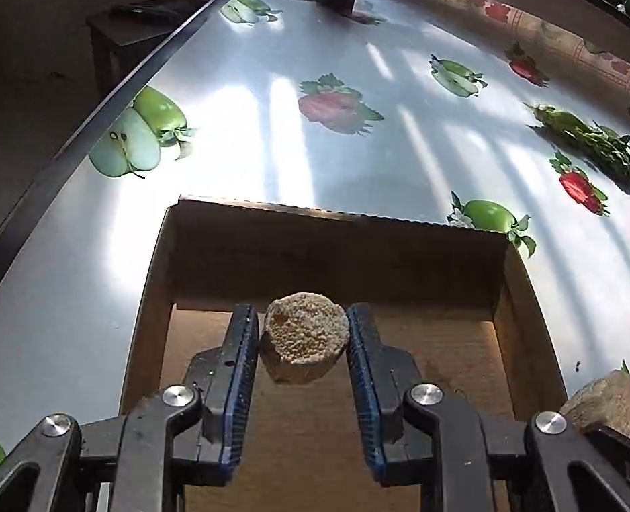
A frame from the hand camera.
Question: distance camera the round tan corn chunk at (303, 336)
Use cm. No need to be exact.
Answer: 12

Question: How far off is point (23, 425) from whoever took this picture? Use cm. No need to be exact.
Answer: 14

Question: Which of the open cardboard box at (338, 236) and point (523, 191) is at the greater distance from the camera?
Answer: point (523, 191)

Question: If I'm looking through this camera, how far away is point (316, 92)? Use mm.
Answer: 347

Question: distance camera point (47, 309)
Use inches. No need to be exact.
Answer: 7

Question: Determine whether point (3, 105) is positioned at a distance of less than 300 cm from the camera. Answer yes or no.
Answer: yes

